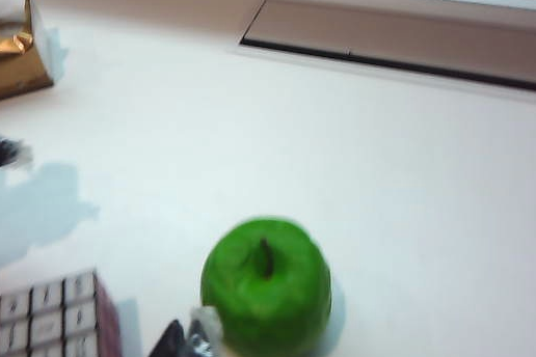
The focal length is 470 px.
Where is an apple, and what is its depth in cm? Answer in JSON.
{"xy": [266, 273], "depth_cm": 26.5}
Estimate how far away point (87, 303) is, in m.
0.272
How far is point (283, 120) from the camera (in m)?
0.438
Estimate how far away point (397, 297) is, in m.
0.317
